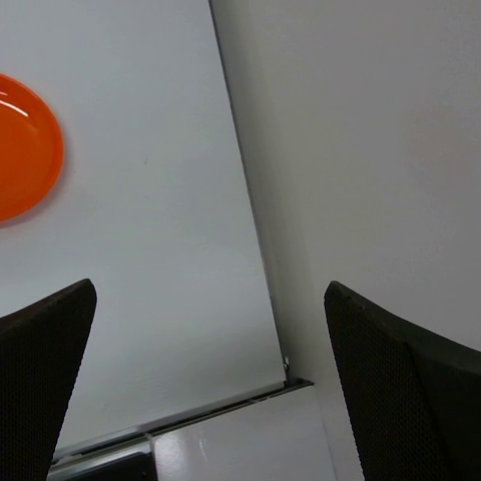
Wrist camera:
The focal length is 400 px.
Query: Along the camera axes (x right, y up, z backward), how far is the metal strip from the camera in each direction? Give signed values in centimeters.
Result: (-2.8, -18.1, -38.6)
